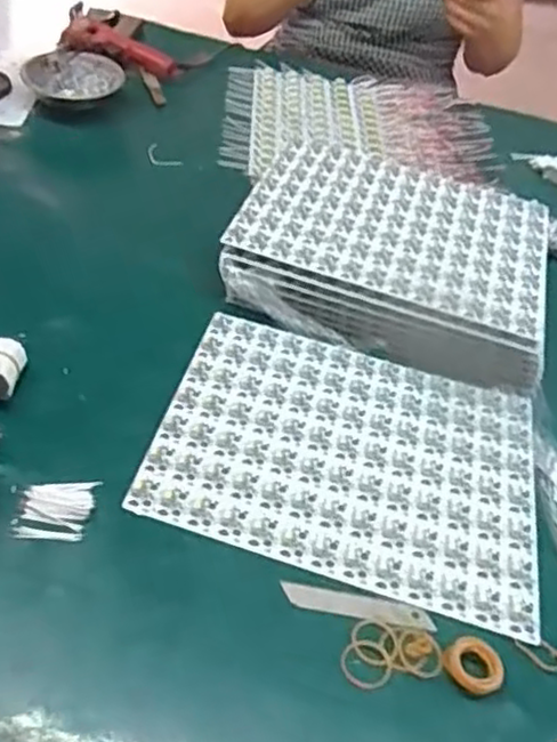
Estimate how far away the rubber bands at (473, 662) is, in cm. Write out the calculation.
Endpoints: (442, 665), (503, 665)
True size ≈ 3.9 cm
Apparent size = 503 - 442 = 61 px
Focal length ≈ 780 px
Depth = focal length · true size / apparent size = 780 · 3.9 / 61 = 49.9 cm
